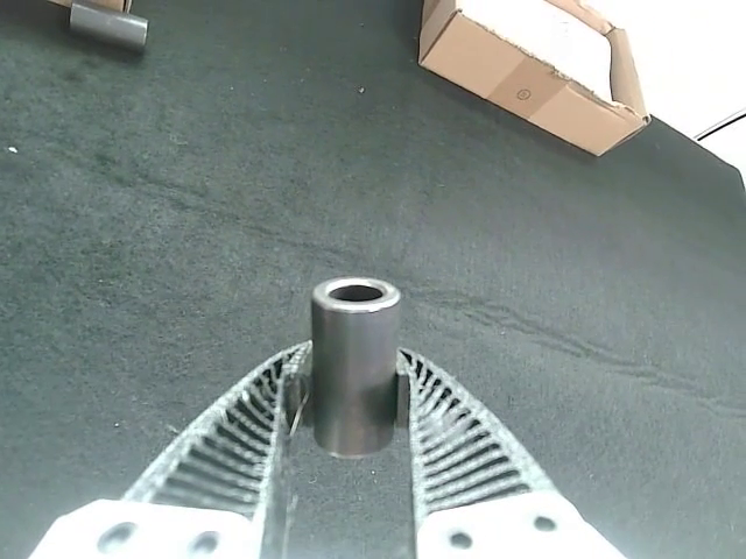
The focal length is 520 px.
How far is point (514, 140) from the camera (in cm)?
41.4
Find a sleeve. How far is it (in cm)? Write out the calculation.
Position in the image: (356, 351)
Endpoints: (311, 368), (398, 368)
Size in pixels = 398 − 311 = 87 px
True size ≈ 2.0 cm
Depth = focal length × true size / size in pixels = 520 × 2.0 / 87 = 12.0 cm
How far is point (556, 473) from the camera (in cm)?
30.0
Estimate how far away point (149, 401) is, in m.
0.215
